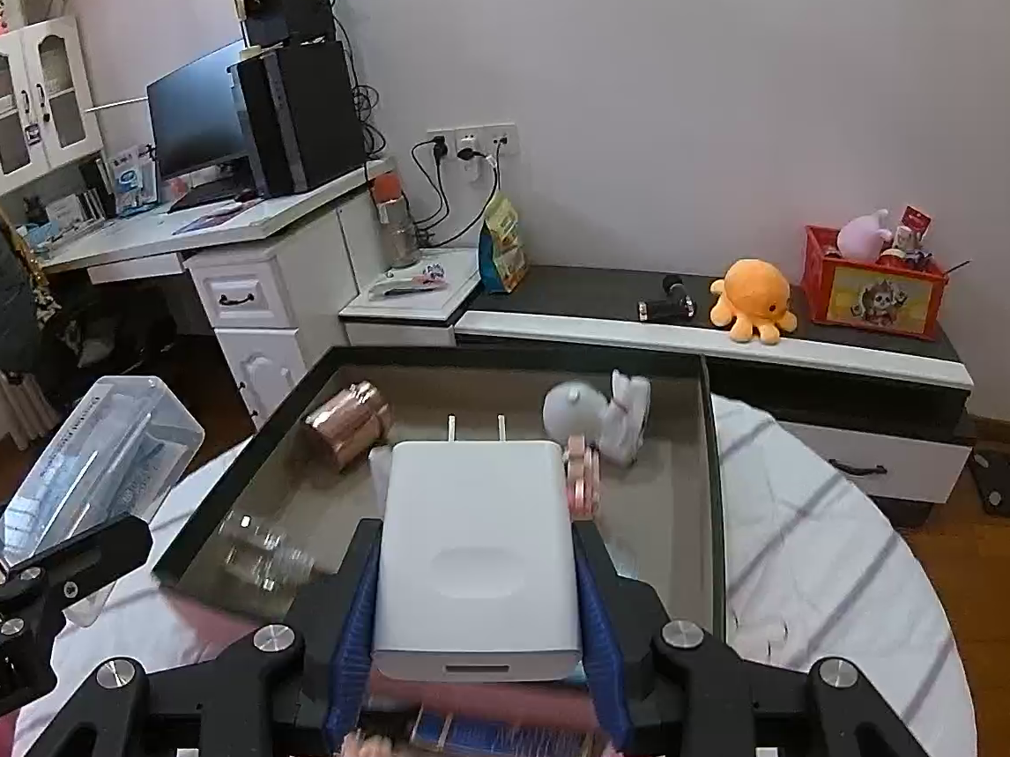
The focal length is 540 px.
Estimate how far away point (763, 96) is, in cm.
96.3
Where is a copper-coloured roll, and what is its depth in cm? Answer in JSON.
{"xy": [349, 425], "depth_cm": 36.0}
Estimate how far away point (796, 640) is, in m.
0.217
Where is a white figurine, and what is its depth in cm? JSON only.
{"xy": [597, 418], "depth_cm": 33.2}
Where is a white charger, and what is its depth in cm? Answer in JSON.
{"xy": [478, 546], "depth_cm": 10.7}
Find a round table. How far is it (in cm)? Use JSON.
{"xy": [835, 501], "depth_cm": 27.8}
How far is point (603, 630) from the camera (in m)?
0.082
